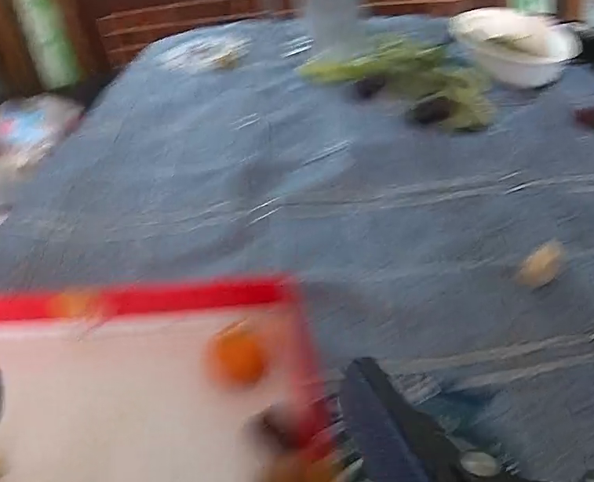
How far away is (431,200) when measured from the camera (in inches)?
13.89

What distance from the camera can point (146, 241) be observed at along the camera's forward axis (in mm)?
338

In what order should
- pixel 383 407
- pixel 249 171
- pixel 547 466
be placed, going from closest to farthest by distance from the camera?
1. pixel 383 407
2. pixel 547 466
3. pixel 249 171

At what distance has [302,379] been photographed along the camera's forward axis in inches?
8.75

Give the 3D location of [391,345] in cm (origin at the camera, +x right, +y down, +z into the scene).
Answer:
(5.4, 5.6, 25.9)

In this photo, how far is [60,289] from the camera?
11.90 inches

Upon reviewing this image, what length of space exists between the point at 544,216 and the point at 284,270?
202 millimetres

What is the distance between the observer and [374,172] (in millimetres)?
384

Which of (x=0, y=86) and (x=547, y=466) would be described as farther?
(x=0, y=86)

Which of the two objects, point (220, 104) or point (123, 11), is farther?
point (123, 11)

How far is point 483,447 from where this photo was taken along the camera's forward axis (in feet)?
0.682

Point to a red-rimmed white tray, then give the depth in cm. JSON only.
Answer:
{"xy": [95, 303], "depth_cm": 25.5}

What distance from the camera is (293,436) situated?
203 millimetres

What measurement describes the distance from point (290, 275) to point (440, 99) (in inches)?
10.23

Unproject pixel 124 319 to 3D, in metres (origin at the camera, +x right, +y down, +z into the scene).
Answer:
(-0.099, 0.046, 0.264)

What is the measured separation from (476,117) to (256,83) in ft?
0.836

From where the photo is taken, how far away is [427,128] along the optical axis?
17.17 inches

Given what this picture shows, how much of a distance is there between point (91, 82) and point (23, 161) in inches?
16.93
